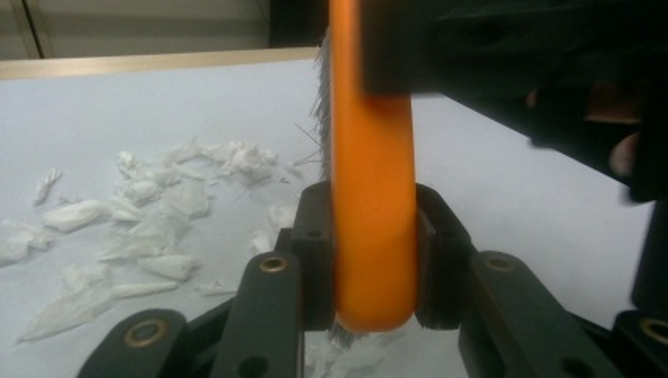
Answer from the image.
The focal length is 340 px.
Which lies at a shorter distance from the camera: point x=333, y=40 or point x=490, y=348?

point x=490, y=348

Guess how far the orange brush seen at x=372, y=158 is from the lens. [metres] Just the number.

0.085

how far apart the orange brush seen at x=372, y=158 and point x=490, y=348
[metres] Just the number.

0.048

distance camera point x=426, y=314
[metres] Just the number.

0.080

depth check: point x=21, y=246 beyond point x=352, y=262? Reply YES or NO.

YES

